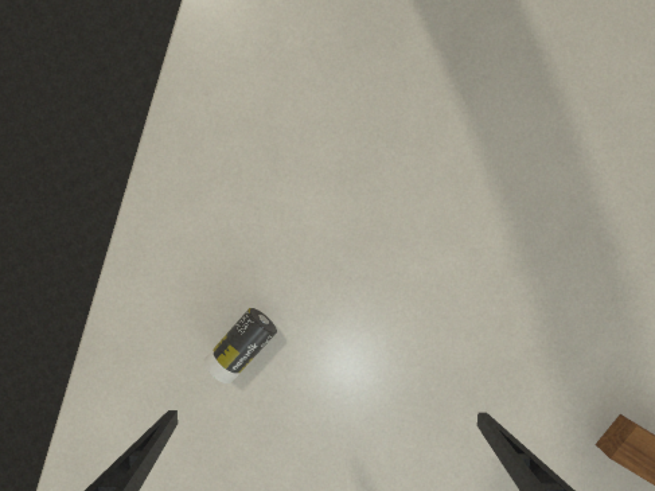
Depth to the battery at pixel (240, 346), please. (Unit: centimetres) Just the number. -> 28.0
The spot at (593, 39) — depth in centimetres? Just the number. -> 28.1
If I drew a straight line from the block at pixel (652, 459) to the battery at pixel (240, 346), how long would it be in centimetres? Just the number. -> 29.9
